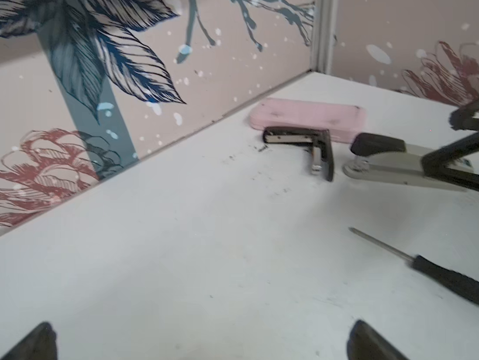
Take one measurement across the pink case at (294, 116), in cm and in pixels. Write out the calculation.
Physical size ≈ 20.2 cm
Opposite edges: (251, 111), (363, 126)
Size in the image = √((363 − 251)² + (126 − 111)²) = 113 px
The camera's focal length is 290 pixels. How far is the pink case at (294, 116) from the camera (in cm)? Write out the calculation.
Depth = focal length × physical size ÷ size in the image = 290 × 20.2 ÷ 113 = 51.8 cm
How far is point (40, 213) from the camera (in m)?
0.530
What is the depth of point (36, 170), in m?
0.509
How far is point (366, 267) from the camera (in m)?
0.335
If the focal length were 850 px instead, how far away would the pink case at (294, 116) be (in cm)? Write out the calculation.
Depth = focal length × physical size ÷ size in the image = 850 × 20.2 ÷ 113 = 151.9 cm
